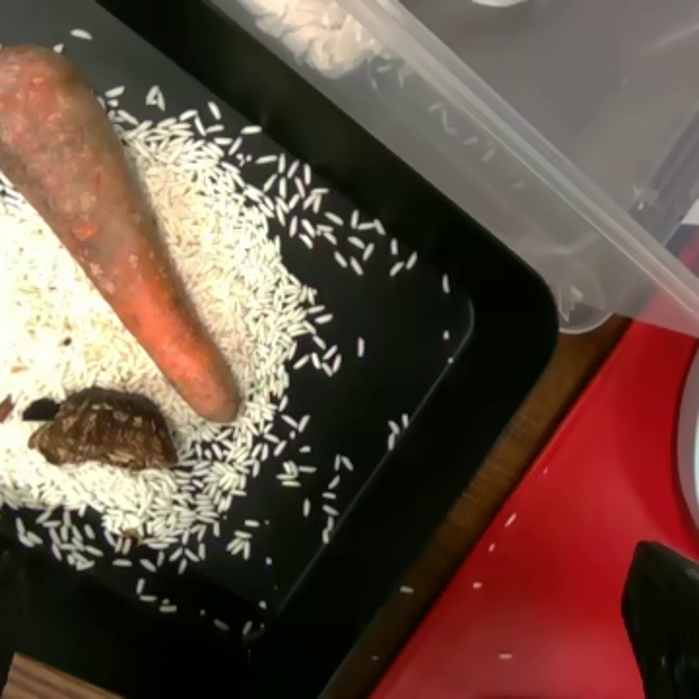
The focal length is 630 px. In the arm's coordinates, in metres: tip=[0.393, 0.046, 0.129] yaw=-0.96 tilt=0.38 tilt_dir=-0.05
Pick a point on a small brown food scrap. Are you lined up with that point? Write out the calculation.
Small brown food scrap: at (109, 428)
Spot straight below the gripper: (235, 397)
Error right in the picture ≈ -0.040 m
Error up in the picture ≈ -0.007 m
Picture right, in the arm's axes = (cos(yaw), sin(yaw)) = (cos(-0.96), sin(-0.96)) = (0.574, -0.819)
Picture up, in the arm's axes = (-sin(yaw), cos(yaw)) = (0.819, 0.574)
Move = error right × picture right + error up × picture up = -0.040 × (0.574, -0.819) + (-0.007) × (0.819, 0.574) = (-0.029, 0.029) m
Target = tip + move = (0.393, 0.046) + (-0.029, 0.029) = (0.364, 0.075) m
Length of the move = √((-0.029)² + 0.029²) = 0.041 m
Lined up (within 0.02 m)? 0.041 ≥ 0.02, so no
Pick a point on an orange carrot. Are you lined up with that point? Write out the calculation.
Orange carrot: at (43, 129)
Spot straight below the gripper: (235, 397)
Error right in the picture ≈ -0.052 m
Error up in the picture ≈ 0.079 m
Picture right, in the arm's axes = (cos(yaw), sin(yaw)) = (cos(-0.96), sin(-0.96)) = (0.574, -0.819)
Picture up, in the arm's axes = (-sin(yaw), cos(yaw)) = (0.819, 0.574)
Move = error right × picture right + error up × picture up = -0.052 × (0.574, -0.819) + 0.079 × (0.819, 0.574) = (0.035, 0.088) m
Target = tip + move = (0.393, 0.046) + (0.035, 0.088) = (0.428, 0.134) m
Length of the move = √(0.035² + 0.088²) = 0.095 m
Lined up (within 0.02 m)? 0.095 ≥ 0.02, so no
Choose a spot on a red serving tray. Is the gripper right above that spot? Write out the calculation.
Red serving tray: at (519, 637)
Spot straight below the gripper: (235, 397)
Error right in the picture ≈ 0.124 m
Error up in the picture ≈ -0.119 m
Picture right, in the arm's axes = (cos(yaw), sin(yaw)) = (cos(-0.96), sin(-0.96)) = (0.574, -0.819)
Picture up, in the arm's axes = (-sin(yaw), cos(yaw)) = (0.819, 0.574)
Move = error right × picture right + error up × picture up = 0.124 × (0.574, -0.819) + (-0.119) × (0.819, 0.574) = (-0.026, -0.170) m
Target = tip + move = (0.393, 0.046) + (-0.026, -0.170) = (0.367, -0.124) m
Length of the move = √((-0.026)² + (-0.170)²) = 0.172 m
Lined up (within 0.02 m)? 0.172 ≥ 0.02, so no
